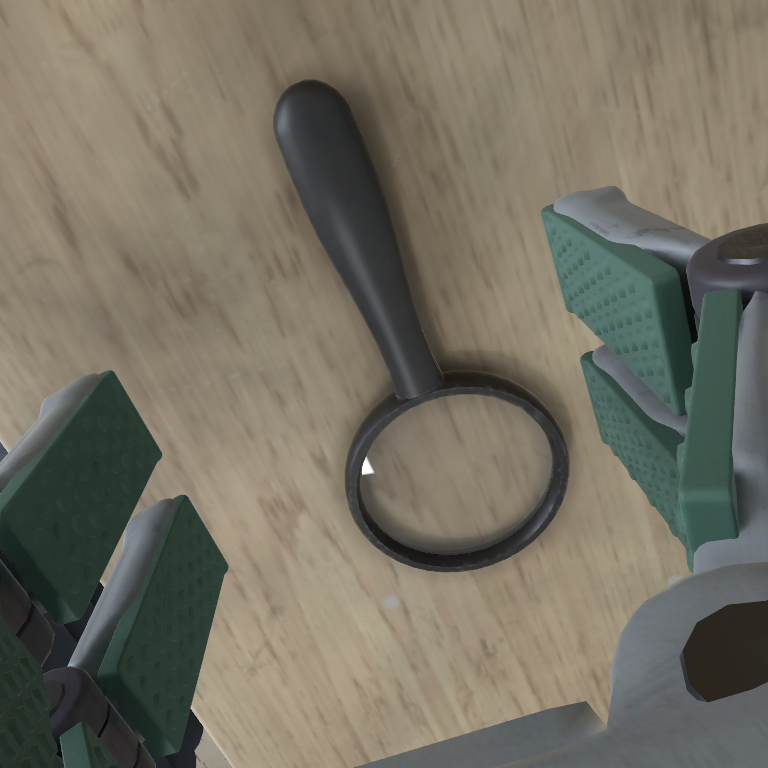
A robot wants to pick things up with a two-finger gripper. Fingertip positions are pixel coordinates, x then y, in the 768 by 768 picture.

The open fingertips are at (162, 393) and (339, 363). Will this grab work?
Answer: No

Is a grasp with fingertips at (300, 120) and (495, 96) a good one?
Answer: No

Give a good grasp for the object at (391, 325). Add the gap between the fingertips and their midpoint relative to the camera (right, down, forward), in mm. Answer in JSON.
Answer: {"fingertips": [[345, 363], [512, 337]], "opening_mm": 59, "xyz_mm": [16, -12, 249]}

